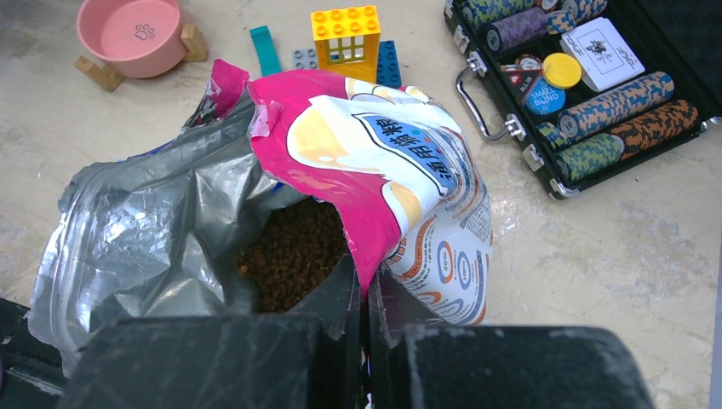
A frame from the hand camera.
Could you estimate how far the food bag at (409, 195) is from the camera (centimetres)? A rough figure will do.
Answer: around 13 cm
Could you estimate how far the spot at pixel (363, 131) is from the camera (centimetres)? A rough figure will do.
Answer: around 15 cm
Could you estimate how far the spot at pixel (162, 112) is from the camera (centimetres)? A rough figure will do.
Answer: around 47 cm
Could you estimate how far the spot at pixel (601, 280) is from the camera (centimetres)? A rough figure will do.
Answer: around 43 cm
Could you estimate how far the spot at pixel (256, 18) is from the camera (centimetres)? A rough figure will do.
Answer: around 51 cm
